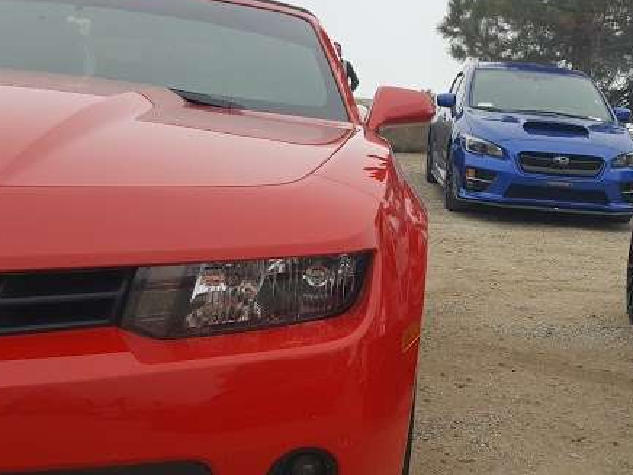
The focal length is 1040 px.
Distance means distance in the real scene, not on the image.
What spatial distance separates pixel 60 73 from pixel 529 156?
6.24 meters

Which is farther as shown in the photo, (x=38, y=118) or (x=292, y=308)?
(x=38, y=118)

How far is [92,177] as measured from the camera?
179 centimetres

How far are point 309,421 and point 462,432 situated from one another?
5.89 ft

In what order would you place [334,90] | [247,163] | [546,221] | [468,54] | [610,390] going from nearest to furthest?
1. [247,163]
2. [334,90]
3. [610,390]
4. [546,221]
5. [468,54]

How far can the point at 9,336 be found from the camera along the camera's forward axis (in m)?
1.64

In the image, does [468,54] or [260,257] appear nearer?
[260,257]

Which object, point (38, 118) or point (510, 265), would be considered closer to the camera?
point (38, 118)

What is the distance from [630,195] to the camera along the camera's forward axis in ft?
28.6

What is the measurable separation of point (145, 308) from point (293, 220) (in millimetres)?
280

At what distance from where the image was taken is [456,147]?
29.7ft

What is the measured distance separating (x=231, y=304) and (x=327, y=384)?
20 centimetres

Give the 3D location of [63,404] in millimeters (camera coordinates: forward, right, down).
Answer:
(1595, -364, 243)

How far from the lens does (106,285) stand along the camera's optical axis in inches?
65.8

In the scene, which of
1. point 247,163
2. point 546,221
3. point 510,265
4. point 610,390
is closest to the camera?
point 247,163

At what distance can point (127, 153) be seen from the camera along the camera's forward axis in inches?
76.9

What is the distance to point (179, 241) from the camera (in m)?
1.68

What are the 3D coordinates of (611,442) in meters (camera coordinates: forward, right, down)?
(3.34, 0.97, 0.67)

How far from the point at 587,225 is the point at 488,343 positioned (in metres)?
4.85

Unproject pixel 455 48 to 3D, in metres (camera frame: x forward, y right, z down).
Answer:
(23.45, 3.14, -4.29)

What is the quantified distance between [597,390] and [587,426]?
435 millimetres

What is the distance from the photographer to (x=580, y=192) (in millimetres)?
8579

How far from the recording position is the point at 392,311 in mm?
1858
